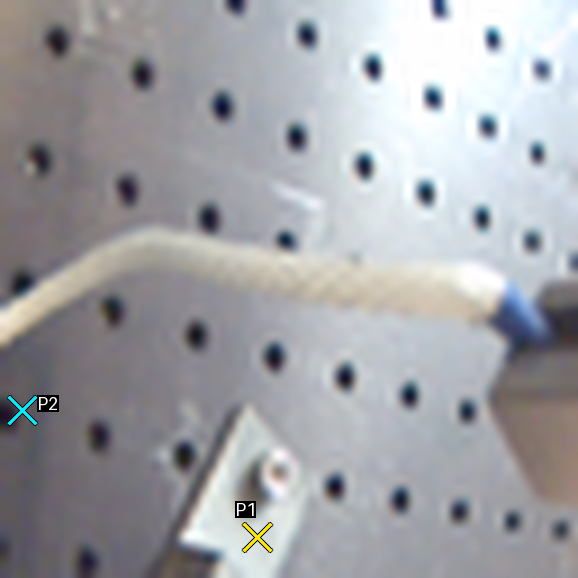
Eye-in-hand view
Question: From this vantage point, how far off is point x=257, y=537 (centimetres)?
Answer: 25.3 cm

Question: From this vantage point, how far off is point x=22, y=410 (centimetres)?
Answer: 22.6 cm

